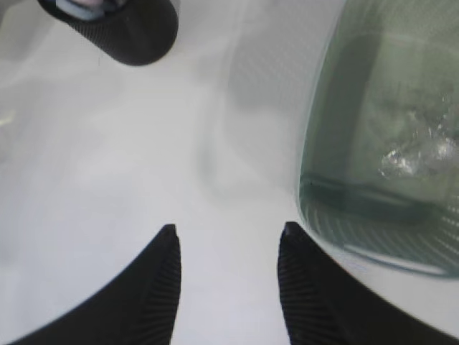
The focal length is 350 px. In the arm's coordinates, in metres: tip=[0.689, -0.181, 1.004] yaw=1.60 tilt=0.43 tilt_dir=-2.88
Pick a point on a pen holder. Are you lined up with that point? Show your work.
Pen holder: at (138, 34)
Spot straight below the gripper: (246, 182)
Offset right in the image ≈ -0.082 m
Offset up in the image ≈ 0.119 m
Image right, in the arm's axes = (cos(yaw), sin(yaw)) = (cos(1.60), sin(1.60)) = (-0.029, 1.000)
Image up, in the arm's axes = (-sin(yaw), cos(yaw)) = (-1.000, -0.029)
Move = offset right · image right + offset up · image up = -0.082 · (-0.029, 1.000) + 0.119 · (-1.000, -0.029) = (-0.117, -0.085) m
New position = tip + move = (0.689, -0.181) + (-0.117, -0.085) = (0.572, -0.266) m
Length of the move = √((-0.117)² + (-0.085)²) = 0.145 m
Lined up (within 0.02 m)? 0.145 ≥ 0.02, so no
